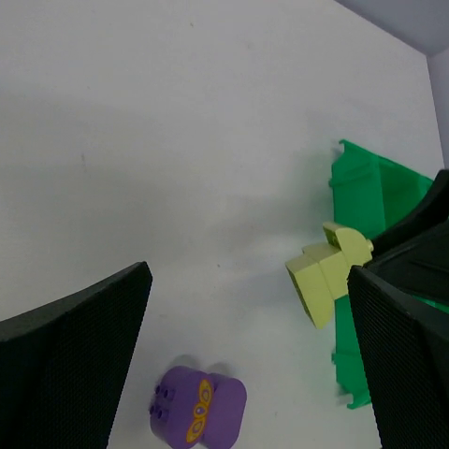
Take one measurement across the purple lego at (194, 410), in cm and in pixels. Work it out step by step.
Physical span ≈ 8.3 cm
Edge pixels: (152, 401), (242, 421)
Apparent span = √((242 - 152)² + (421 - 401)²) = 92 px
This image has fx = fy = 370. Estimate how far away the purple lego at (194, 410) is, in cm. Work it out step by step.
Depth = focal length × physical span / apparent span = 370 × 8.3 / 92 = 33.4 cm
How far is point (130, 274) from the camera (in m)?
0.130
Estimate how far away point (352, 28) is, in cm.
62.2
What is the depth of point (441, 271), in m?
0.258
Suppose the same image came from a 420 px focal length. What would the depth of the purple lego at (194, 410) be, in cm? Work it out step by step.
Depth = focal length × physical span / apparent span = 420 × 8.3 / 92 = 37.9 cm
